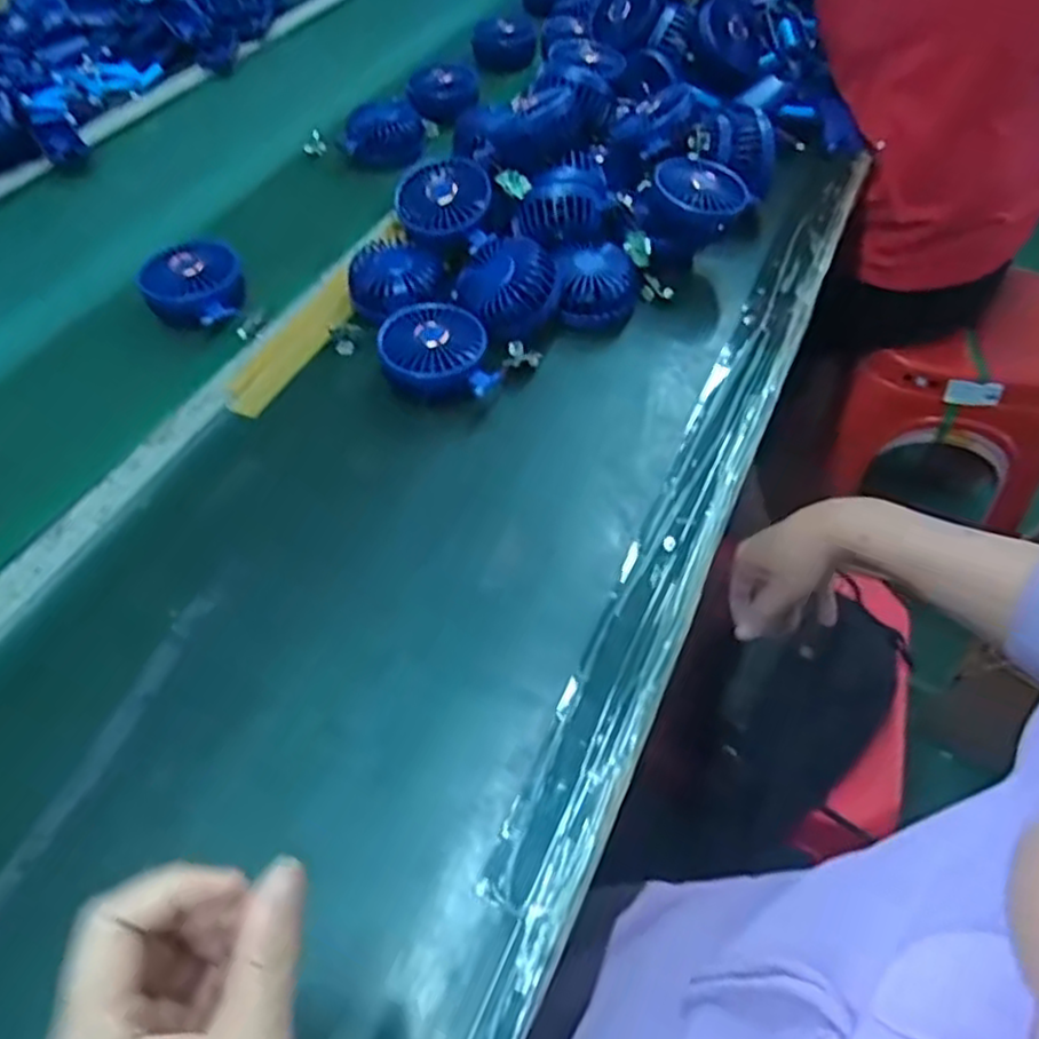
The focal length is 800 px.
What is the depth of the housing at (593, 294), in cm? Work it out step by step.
Opposite edges: (607, 242), (606, 334)
Physical span ≈ 8.5 cm
Apparent span = √((607 - 606)² + (334 - 242)²) = 92 px
Depth = focal length × physical span / apparent span = 800 × 8.5 / 92 = 73.9 cm
